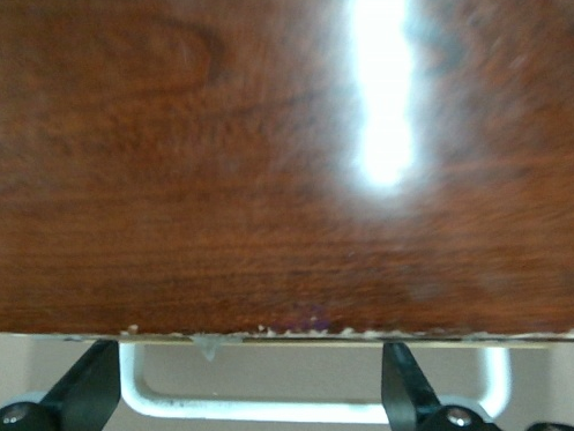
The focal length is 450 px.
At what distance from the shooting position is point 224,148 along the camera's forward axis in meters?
0.161

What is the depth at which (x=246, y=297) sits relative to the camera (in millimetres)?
148

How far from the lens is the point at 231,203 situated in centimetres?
15.6

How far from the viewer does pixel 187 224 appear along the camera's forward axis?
6.12 inches

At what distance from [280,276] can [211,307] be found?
25 millimetres

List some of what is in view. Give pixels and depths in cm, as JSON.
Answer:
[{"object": "handle bar", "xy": [310, 408], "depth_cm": 20.3}]

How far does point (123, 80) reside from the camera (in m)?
0.170

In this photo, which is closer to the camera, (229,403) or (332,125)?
(332,125)

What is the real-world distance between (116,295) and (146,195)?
0.036 meters

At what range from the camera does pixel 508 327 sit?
14.1cm

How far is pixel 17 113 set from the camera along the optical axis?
0.170 metres

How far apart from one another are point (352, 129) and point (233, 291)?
0.229ft

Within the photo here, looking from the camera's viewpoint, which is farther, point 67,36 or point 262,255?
point 67,36

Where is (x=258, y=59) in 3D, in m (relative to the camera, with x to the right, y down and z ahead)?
(-0.011, -0.060, 0.168)

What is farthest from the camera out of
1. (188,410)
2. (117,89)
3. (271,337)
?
(188,410)

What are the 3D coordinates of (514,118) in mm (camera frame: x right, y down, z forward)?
(80, -34, 156)

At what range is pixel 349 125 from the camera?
0.160 m
